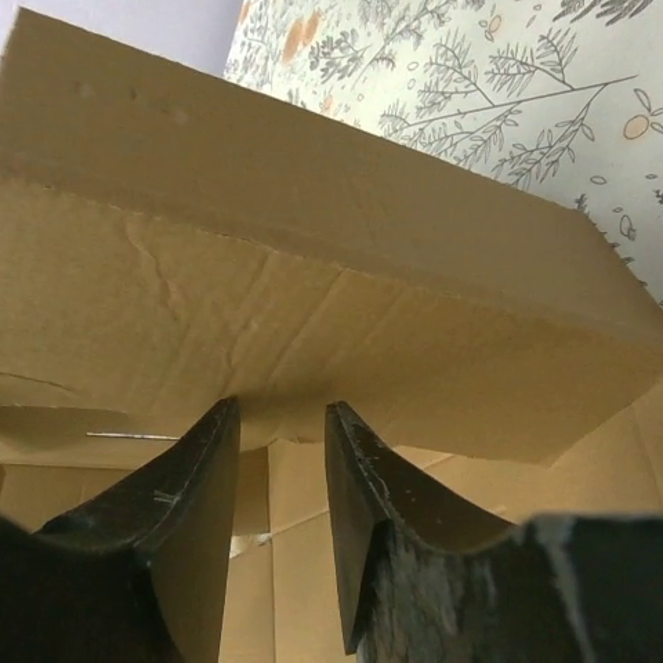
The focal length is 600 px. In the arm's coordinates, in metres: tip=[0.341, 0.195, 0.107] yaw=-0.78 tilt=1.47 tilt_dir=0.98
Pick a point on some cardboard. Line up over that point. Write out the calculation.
Cardboard: at (207, 258)
Spot straight below the gripper: (281, 411)
Offset right in the image: about 0.035 m, after correcting for the viewing angle (in raw pixels, the point is left of the landing spot)
Offset up in the image: about 0.014 m
Image right, in the arm's axes = (cos(yaw), sin(yaw)) = (cos(-0.78), sin(-0.78)) = (0.711, -0.703)
Image up, in the arm's axes = (-sin(yaw), cos(yaw)) = (0.703, 0.711)
Move = offset right * image right + offset up * image up = 0.035 * (0.711, -0.703) + 0.014 * (0.703, 0.711) = (0.035, -0.015) m
New position = tip + move = (0.341, 0.195) + (0.035, -0.015) = (0.376, 0.180) m
Length of the move = sqrt(0.035^2 + (-0.015)^2) = 0.038 m
Lined up already (within 0.02 m)? 0.038 >= 0.02, so no
